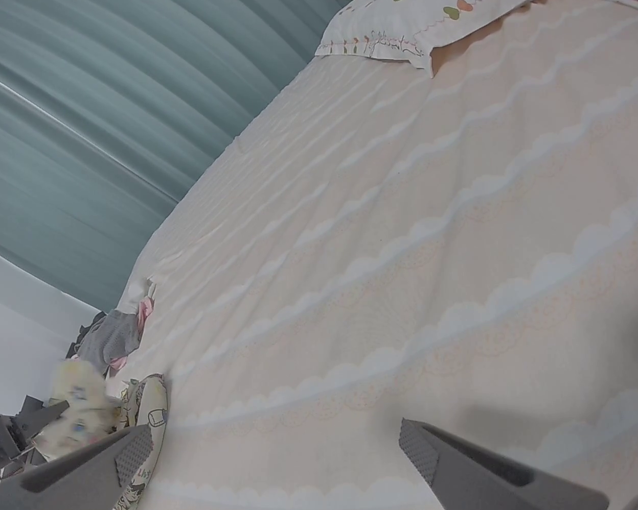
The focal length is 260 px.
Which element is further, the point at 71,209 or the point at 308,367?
the point at 71,209

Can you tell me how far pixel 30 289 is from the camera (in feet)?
5.109

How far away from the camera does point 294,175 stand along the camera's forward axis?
40.1cm

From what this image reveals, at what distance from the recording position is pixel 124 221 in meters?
1.591

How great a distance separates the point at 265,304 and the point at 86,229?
2.137 m

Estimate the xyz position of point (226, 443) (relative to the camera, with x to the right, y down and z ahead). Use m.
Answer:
(-0.077, 0.165, 0.186)

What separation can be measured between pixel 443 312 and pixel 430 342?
0.019m

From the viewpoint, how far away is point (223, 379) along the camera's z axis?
0.788ft

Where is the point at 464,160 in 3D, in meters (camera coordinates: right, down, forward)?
(0.116, -0.076, 0.200)

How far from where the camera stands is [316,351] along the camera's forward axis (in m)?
0.191

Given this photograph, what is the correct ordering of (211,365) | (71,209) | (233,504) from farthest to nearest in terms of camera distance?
(71,209) → (211,365) → (233,504)

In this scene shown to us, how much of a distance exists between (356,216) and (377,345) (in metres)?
0.126

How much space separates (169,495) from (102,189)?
6.270 ft

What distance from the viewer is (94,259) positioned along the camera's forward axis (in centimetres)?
172.1

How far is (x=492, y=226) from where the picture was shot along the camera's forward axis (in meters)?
0.156

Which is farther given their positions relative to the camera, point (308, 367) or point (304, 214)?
point (304, 214)

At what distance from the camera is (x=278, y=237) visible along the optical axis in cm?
32.3

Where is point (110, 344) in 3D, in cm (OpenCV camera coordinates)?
(-51.5, 21.1, 50.1)

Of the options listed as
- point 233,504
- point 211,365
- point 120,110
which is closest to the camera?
point 233,504

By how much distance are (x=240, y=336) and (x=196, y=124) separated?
147.9cm

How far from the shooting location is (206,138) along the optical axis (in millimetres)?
1397

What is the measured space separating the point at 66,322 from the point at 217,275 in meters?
2.648

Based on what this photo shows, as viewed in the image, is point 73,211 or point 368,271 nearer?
point 368,271
